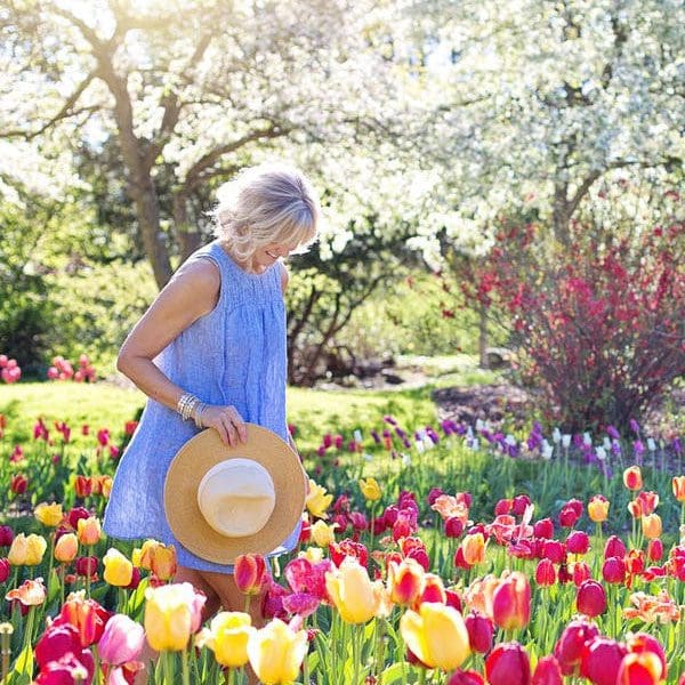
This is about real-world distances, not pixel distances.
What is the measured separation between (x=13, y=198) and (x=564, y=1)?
688 cm

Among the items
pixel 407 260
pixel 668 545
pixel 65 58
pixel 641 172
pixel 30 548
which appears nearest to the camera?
pixel 30 548

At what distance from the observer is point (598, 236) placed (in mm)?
7980

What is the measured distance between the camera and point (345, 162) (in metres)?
10.3

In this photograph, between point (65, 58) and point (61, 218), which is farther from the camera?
point (61, 218)

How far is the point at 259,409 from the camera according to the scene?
2.86 meters

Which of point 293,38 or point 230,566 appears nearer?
point 230,566

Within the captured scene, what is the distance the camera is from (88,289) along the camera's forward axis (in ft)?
53.0

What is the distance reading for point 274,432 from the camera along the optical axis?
9.37ft

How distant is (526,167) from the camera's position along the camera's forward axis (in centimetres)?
1098

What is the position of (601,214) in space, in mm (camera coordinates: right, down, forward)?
(2012, -999, 8352)

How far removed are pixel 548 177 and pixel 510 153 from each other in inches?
25.8

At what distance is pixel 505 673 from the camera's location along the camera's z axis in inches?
59.2

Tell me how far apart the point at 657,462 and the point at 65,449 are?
396cm

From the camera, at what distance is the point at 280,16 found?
9.63m

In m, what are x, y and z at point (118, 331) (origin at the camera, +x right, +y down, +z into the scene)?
(-3.36, -0.16, 16.08)

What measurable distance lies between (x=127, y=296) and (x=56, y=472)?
10.8 m

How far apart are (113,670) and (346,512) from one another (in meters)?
2.28

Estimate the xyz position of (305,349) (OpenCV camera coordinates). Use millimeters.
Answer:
(-563, 113, 16297)

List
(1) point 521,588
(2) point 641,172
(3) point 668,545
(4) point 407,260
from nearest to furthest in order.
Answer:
1. (1) point 521,588
2. (3) point 668,545
3. (2) point 641,172
4. (4) point 407,260

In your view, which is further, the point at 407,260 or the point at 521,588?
the point at 407,260

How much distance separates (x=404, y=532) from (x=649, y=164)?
33.0 ft

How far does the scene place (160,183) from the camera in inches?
592
